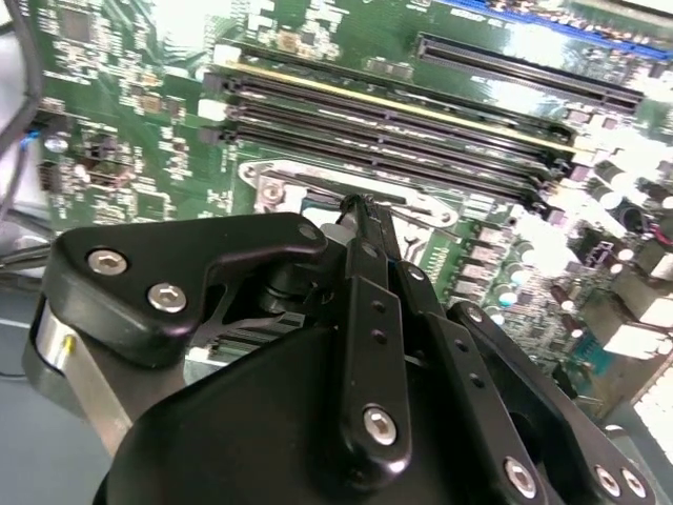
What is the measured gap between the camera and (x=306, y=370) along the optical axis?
7.9cm

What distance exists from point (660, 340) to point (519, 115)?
128 millimetres

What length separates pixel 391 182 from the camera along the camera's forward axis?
7.45 inches

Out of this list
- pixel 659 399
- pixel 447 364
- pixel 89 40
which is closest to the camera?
pixel 447 364

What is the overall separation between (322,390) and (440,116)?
0.441ft

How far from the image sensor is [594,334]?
0.21 m

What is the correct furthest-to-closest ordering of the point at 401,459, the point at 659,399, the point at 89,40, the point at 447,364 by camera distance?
the point at 659,399
the point at 89,40
the point at 447,364
the point at 401,459

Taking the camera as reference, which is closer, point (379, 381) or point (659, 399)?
point (379, 381)

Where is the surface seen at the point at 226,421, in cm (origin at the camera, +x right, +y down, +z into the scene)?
(-1.6, 2.6, 6.3)

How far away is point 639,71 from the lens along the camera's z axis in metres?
0.16

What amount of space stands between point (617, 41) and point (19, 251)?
0.30 m

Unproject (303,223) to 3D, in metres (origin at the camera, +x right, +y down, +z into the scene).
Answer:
(-0.009, -0.007, 0.119)

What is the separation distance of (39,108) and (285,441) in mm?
191

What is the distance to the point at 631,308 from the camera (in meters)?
0.20

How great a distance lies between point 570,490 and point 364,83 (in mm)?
148

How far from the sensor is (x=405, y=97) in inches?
6.69

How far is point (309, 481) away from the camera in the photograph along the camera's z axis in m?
0.06

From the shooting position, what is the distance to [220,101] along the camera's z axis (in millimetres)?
160

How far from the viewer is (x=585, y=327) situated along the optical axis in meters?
0.23

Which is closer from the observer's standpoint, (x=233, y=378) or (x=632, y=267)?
(x=233, y=378)

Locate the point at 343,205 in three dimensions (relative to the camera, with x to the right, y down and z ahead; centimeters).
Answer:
(0.3, -1.7, 16.7)

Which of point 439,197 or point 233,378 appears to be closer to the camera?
point 233,378
